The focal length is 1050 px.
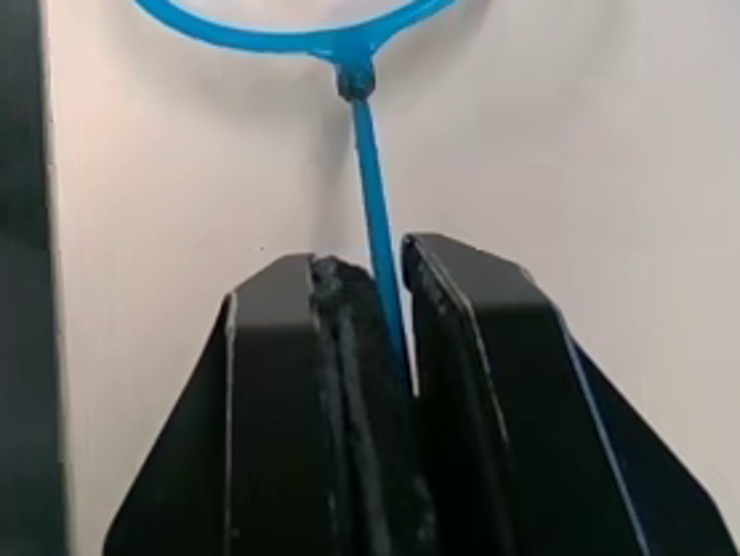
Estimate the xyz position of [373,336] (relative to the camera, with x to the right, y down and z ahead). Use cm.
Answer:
(0.0, 0.4, 7.9)

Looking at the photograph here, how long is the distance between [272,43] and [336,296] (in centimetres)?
9.2

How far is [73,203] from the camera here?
168 millimetres

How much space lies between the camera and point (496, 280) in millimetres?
79

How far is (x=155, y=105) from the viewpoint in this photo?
17.5 cm

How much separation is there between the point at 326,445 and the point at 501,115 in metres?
0.108

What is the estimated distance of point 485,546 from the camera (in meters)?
0.063

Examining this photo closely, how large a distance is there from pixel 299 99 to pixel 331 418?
4.32 inches

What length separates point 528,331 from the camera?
73 millimetres

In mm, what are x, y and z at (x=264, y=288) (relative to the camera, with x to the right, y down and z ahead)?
(-8, 1, 83)

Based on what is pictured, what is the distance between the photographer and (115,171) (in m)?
0.169

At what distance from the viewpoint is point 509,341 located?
0.235ft

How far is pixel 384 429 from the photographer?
0.071m

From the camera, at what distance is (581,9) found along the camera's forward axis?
0.176 m

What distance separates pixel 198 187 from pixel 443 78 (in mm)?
44

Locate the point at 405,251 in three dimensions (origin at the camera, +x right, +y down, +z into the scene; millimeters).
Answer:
(3, -3, 97)
